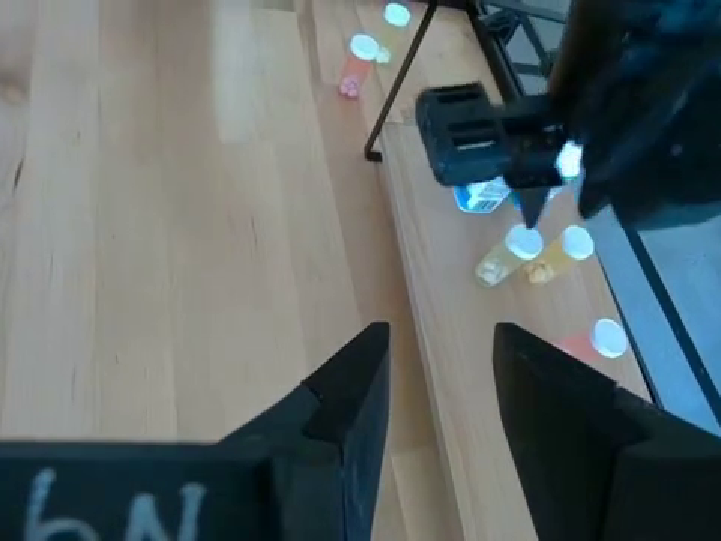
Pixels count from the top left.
1. What is the depth value of the bottle located at <482, 197>? Reply in plain English.
The camera sees the bottle located at <482, 197> at a depth of 39.8 centimetres.
2. Of the spot at pixel <406, 522> and the spot at pixel <193, 502>, which is a longer way from the camera? Reply in plain English.
Between the spot at pixel <406, 522> and the spot at pixel <193, 502>, the object deeper in the scene is the spot at pixel <406, 522>.
3. Estimate how far from the lens the spot at pixel <437, 347> is. Reply in plain English.
The camera sees the spot at pixel <437, 347> at a depth of 34.8 centimetres.
4. Which would the camera see as farther away: the spot at pixel <539, 146> or the spot at pixel <412, 181>? Reply in plain English.
Looking at the spot at pixel <539, 146> and the spot at pixel <412, 181>, the one further back is the spot at pixel <412, 181>.
